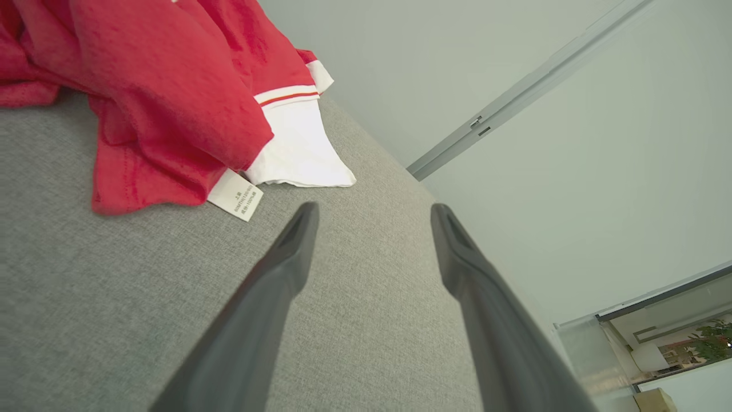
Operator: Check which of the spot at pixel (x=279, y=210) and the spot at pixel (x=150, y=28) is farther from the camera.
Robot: The spot at pixel (x=279, y=210).
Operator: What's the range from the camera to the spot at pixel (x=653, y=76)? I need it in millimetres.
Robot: 637 mm.
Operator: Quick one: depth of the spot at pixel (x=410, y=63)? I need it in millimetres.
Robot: 678 mm.
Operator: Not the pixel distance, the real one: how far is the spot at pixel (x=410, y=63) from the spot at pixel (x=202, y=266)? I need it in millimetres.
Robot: 663 mm.
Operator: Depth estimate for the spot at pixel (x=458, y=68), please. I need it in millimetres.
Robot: 675 mm.
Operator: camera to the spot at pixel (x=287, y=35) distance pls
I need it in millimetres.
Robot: 665 mm.
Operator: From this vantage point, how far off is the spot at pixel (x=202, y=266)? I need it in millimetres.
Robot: 166 mm.
